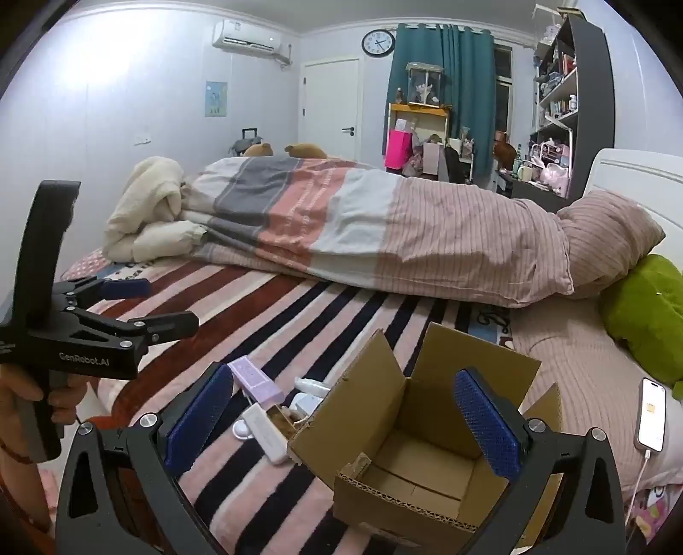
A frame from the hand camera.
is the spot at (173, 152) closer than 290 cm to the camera Yes.
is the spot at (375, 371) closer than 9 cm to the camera No.
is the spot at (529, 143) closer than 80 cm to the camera No.
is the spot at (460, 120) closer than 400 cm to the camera Yes.
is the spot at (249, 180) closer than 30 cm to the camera No.
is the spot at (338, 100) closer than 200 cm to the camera No.
